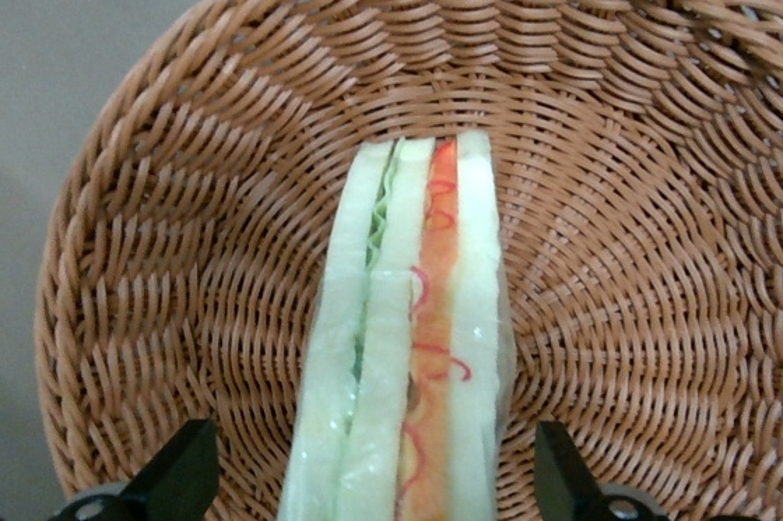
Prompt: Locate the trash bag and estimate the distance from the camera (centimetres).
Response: I can't see the trash bag here.

Prompt: For alignment with the round reddish-brown woven wicker basket seen at 641,194, what lateral step should the arm take in centimetres?
Response: 9.4 cm right.

